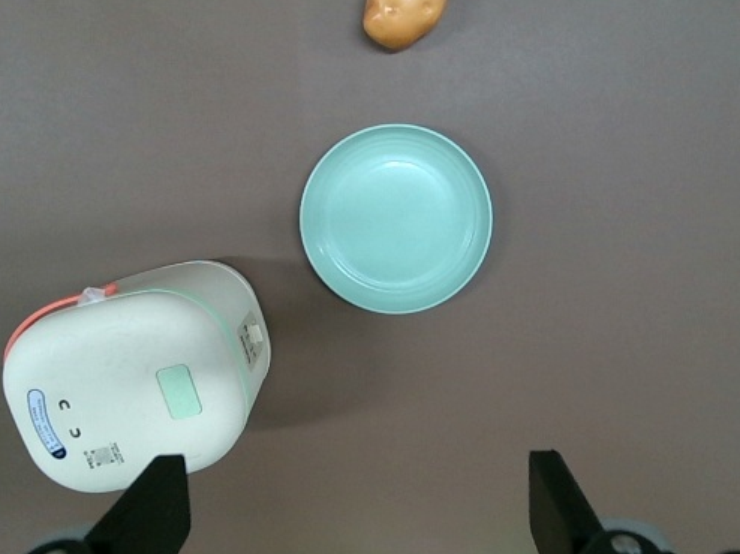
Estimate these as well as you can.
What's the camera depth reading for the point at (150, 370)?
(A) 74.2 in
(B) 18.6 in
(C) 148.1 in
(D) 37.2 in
B
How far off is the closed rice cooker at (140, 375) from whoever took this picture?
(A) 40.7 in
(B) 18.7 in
B
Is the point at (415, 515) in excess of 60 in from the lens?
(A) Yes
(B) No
B
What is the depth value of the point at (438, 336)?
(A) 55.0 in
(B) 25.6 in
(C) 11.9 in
B
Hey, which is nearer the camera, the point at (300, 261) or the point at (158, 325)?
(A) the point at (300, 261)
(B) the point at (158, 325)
B
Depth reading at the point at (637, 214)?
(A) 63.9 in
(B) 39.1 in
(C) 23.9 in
C
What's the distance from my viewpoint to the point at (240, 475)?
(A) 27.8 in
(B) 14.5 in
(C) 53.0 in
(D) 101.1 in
A
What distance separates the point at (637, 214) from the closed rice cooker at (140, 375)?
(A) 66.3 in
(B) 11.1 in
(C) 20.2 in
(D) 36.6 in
C
